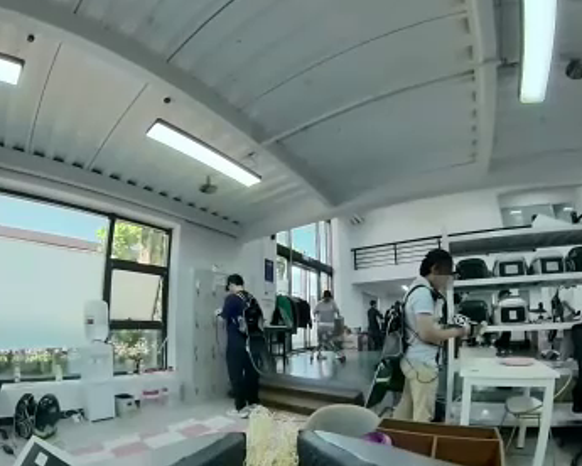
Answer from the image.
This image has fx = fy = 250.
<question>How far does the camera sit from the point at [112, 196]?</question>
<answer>2.943 m.</answer>
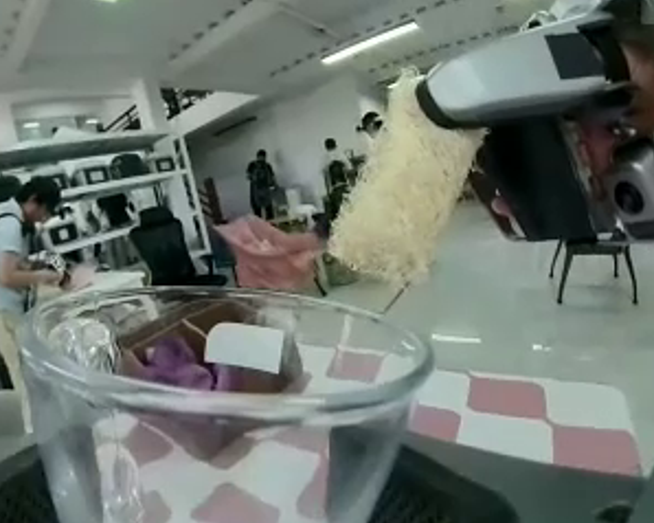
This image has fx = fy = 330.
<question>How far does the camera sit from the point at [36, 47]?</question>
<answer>1.835 m.</answer>
